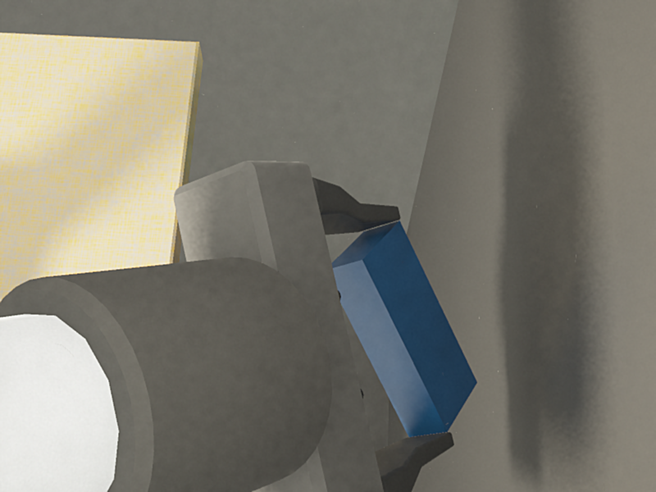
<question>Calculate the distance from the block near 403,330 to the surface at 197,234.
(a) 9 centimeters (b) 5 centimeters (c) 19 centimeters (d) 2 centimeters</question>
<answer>a</answer>
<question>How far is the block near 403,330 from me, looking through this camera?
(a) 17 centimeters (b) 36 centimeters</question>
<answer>b</answer>
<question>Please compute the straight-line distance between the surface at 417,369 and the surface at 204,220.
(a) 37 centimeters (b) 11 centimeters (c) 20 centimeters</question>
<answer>b</answer>
